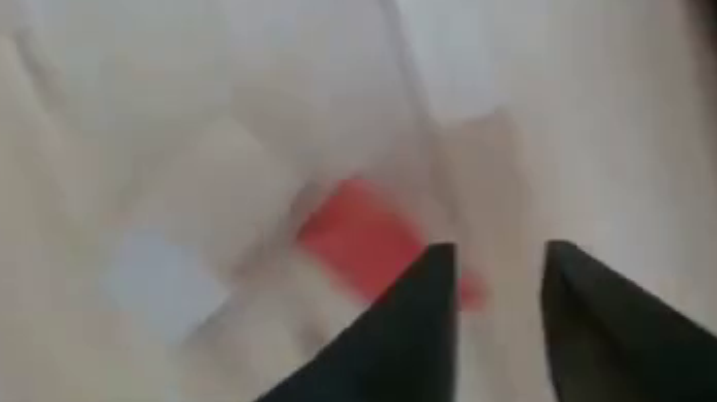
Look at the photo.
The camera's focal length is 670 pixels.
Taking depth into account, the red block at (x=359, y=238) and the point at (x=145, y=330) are 6.1 cm apart.
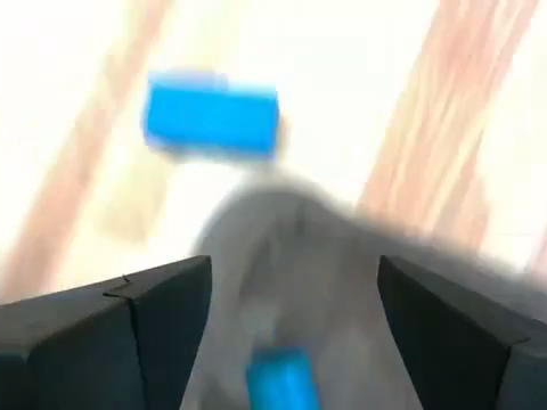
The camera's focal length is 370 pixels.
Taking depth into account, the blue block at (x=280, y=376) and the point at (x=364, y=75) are 15.5 cm apart.
